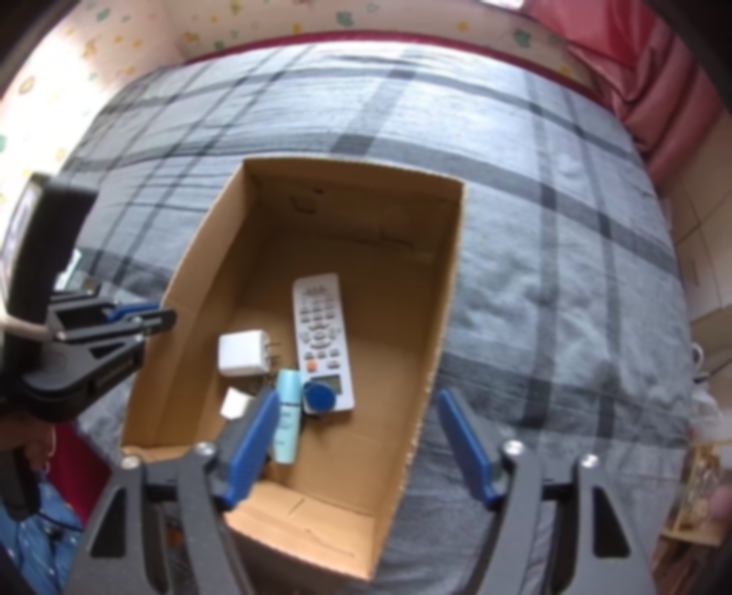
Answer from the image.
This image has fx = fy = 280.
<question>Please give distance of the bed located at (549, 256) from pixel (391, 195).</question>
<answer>Approximately 221 mm.</answer>
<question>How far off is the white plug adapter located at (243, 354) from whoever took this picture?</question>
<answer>Approximately 252 mm.</answer>
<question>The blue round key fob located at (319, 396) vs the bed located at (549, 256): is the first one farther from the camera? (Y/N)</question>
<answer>N.</answer>
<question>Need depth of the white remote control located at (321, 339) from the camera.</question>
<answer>Approximately 259 mm.</answer>
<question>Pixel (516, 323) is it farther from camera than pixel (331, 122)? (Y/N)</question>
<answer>N.</answer>
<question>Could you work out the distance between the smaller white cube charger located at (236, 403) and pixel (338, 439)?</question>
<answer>Approximately 102 mm.</answer>
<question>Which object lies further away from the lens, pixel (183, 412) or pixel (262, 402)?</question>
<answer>Pixel (183, 412).</answer>
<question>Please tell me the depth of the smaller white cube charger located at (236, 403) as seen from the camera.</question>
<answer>Approximately 239 mm.</answer>
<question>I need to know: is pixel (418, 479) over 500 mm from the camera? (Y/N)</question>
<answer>N.</answer>
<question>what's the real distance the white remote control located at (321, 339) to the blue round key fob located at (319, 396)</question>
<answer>Approximately 53 mm.</answer>
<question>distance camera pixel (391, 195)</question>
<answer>Approximately 236 mm.</answer>
